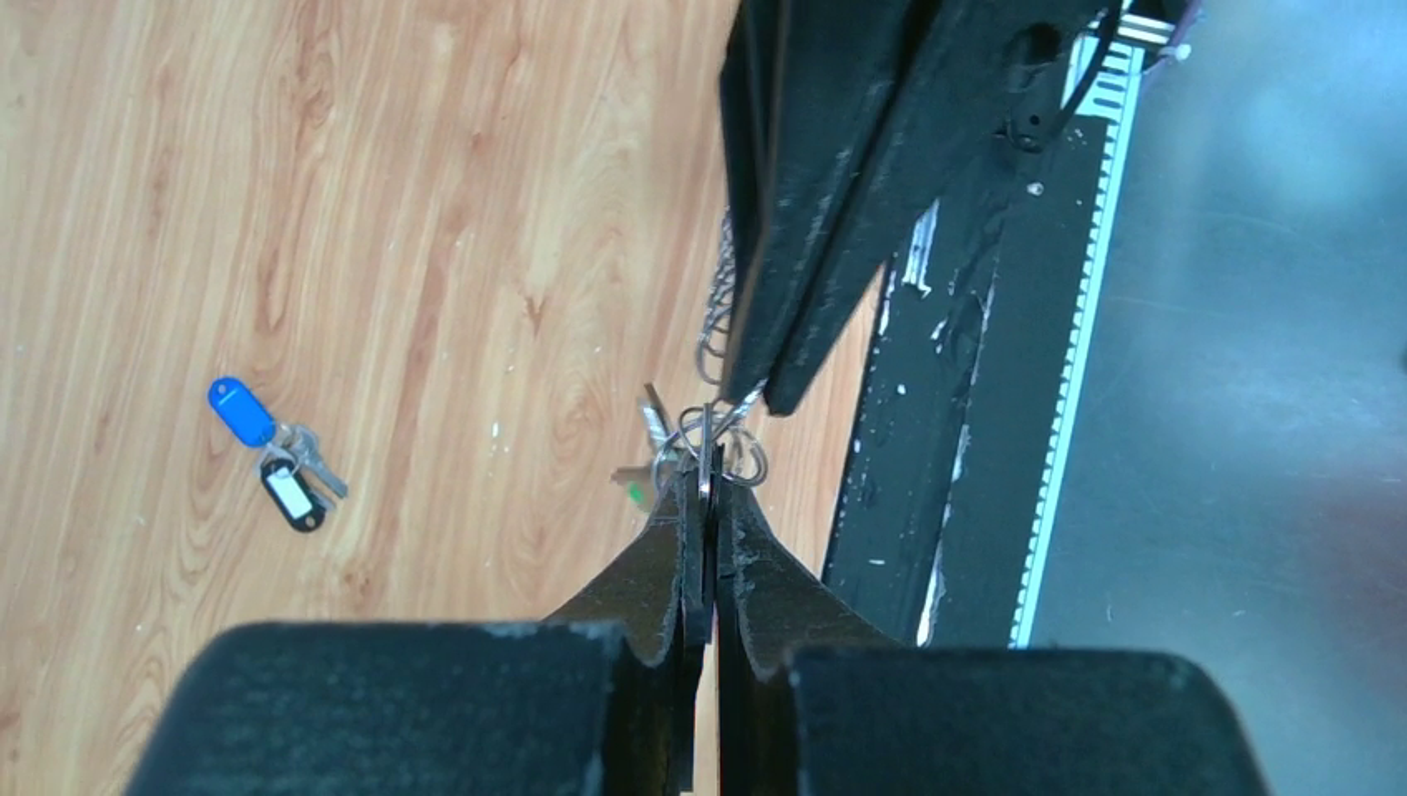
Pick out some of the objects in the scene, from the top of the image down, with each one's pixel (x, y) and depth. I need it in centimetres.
- blue key tag: [231, 400], 42.4 cm
- silver key: [299, 441], 42.8 cm
- black key tag: [291, 493], 42.3 cm

